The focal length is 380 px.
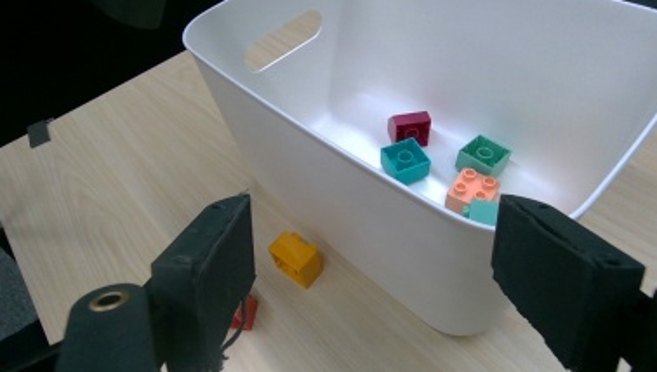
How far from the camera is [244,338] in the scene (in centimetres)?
26.7

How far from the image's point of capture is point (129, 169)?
394mm

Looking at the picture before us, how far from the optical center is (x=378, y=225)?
0.625ft

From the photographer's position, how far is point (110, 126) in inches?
17.48

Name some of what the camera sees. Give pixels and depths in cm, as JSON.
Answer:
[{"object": "bin wall", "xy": [320, 159], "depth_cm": 18.6}, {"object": "orange brick", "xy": [296, 259], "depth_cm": 26.6}]

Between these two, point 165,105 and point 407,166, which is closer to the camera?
point 407,166

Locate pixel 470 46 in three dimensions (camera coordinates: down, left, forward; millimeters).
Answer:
(-109, -111, 293)

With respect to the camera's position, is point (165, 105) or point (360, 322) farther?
point (165, 105)

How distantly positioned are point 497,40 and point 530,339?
0.687ft

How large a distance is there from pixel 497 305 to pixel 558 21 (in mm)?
181

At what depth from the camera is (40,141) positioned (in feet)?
1.45

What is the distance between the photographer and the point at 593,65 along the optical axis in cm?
23.1

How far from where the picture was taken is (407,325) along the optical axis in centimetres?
25.6

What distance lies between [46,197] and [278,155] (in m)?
0.29

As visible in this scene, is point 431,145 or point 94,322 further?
point 431,145

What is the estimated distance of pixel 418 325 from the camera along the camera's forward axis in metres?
0.26

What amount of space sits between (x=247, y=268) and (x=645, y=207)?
0.33 metres

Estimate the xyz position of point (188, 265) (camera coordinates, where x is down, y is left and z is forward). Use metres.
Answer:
(0.014, 0.024, 0.067)
